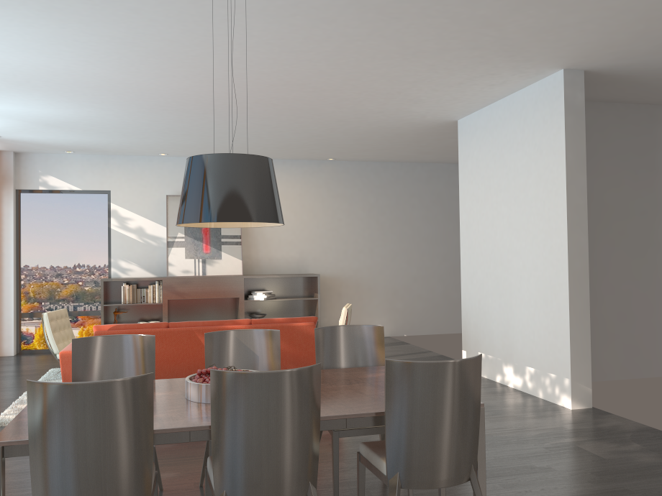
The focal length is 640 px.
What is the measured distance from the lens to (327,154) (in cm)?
1054

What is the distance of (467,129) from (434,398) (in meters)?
5.59

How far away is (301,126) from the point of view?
8.33 meters

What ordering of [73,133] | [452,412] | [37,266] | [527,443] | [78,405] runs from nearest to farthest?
[78,405], [452,412], [527,443], [73,133], [37,266]

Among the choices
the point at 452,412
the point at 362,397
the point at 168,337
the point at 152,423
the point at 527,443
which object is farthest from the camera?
the point at 168,337

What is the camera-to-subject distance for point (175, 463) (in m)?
4.49

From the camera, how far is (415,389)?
9.12 ft

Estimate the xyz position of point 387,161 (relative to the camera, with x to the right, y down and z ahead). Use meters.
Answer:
(1.01, -1.56, 11.42)

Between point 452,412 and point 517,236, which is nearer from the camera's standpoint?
point 452,412

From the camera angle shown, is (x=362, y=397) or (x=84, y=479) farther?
(x=362, y=397)

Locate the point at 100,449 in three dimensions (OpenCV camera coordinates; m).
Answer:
(-0.88, 0.77, 2.46)

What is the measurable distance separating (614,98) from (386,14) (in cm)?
374

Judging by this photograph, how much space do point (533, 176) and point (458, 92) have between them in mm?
1192

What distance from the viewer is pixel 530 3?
4343 millimetres

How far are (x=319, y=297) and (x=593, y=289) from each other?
4585mm

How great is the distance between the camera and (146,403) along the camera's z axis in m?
2.57

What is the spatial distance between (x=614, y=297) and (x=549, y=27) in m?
3.60

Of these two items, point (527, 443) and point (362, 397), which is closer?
point (362, 397)

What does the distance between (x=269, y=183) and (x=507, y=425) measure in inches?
129

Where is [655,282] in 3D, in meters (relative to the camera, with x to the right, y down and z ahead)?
(3.73, 0.40, 7.31)

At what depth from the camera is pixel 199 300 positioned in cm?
1000

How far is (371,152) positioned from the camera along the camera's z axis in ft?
34.1

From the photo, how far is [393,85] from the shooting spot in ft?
21.0
